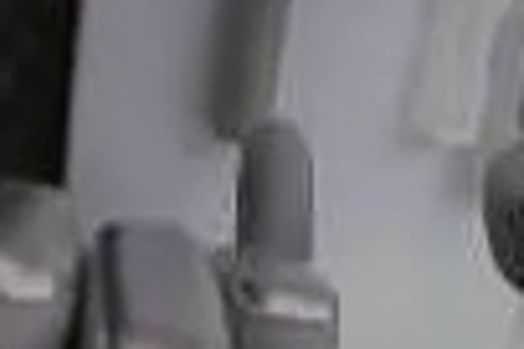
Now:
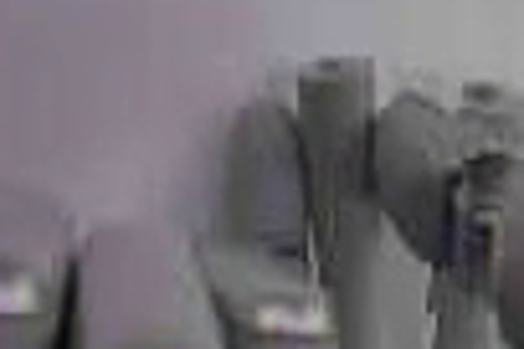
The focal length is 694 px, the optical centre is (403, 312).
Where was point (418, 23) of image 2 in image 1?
out of view
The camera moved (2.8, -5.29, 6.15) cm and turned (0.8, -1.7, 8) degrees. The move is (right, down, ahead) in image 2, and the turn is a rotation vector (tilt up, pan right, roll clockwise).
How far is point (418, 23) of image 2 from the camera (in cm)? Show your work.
In image 1: out of view, so can't triangulate
Depth by eye ≈ 16.2 cm
